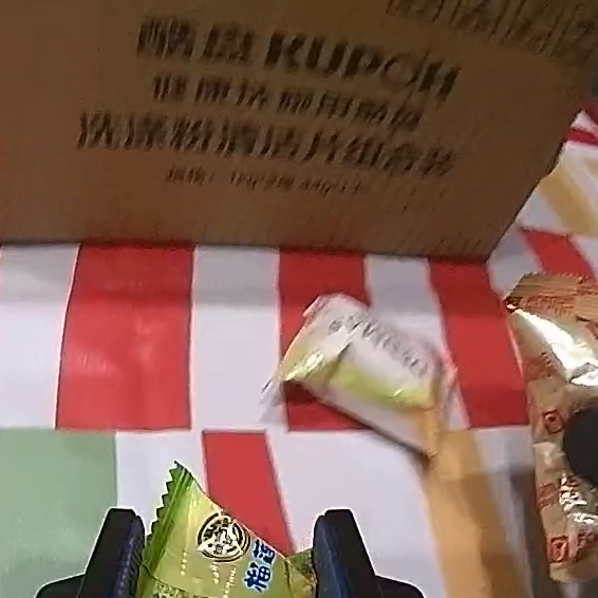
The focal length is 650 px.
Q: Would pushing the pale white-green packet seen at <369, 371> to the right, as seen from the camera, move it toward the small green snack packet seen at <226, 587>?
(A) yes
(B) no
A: (B)
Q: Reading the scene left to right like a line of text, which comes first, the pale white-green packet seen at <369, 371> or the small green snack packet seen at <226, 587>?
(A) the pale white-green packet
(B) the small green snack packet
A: (B)
